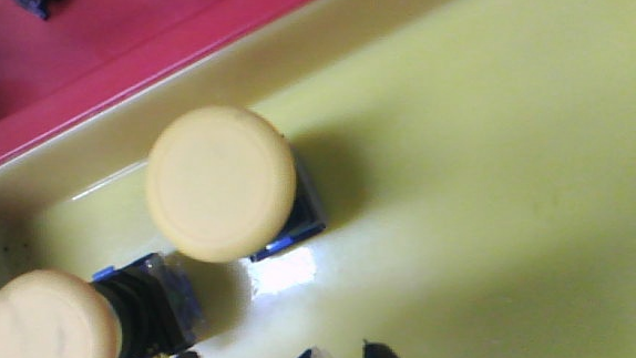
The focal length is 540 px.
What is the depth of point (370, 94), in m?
0.203
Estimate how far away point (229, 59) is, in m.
0.185
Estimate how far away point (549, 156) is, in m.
0.191
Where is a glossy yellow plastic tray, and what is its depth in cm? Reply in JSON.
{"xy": [460, 122], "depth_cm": 19.7}
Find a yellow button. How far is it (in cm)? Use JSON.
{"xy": [221, 176], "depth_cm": 13.3}
